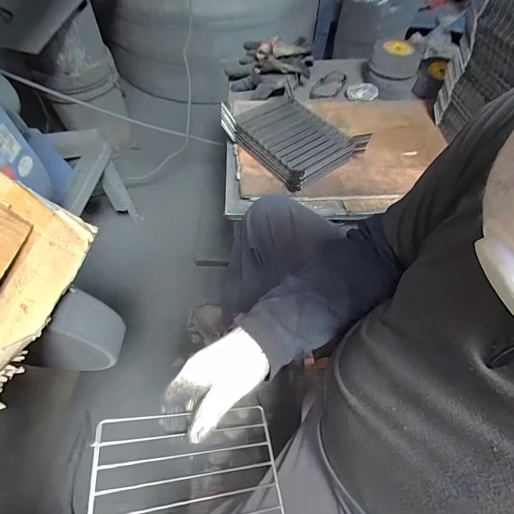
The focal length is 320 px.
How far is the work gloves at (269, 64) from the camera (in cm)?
95.5
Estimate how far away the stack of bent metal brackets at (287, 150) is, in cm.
78.7
